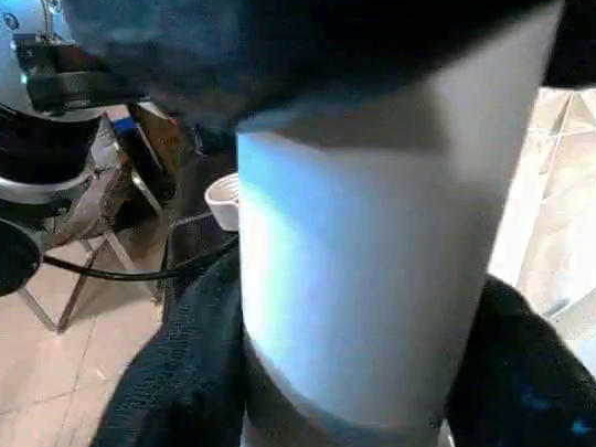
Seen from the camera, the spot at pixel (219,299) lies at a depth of 81 mm.
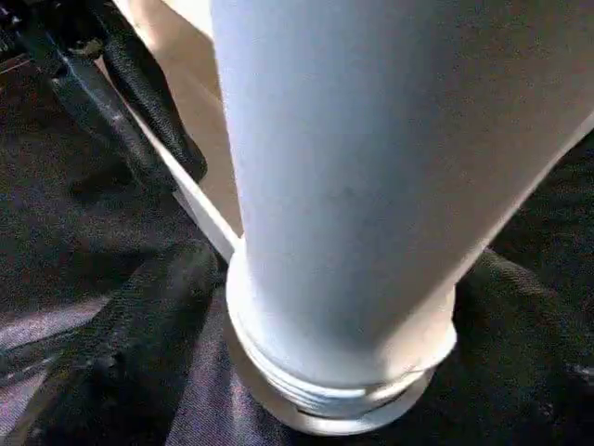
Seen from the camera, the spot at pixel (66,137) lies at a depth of 256 mm.
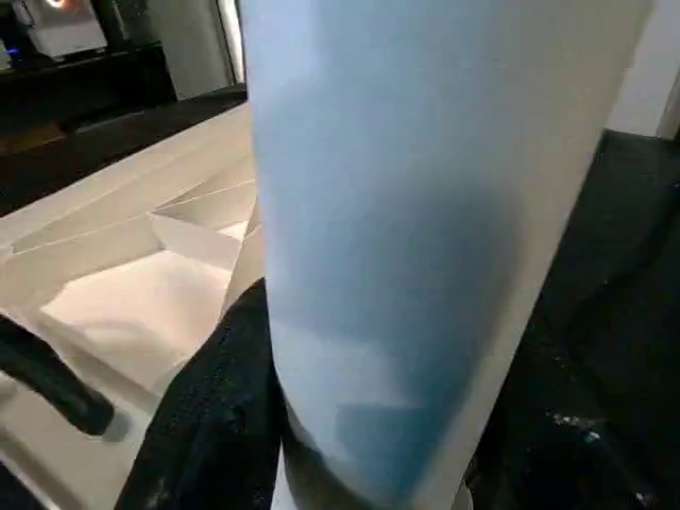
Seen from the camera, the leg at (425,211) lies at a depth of 48 mm.
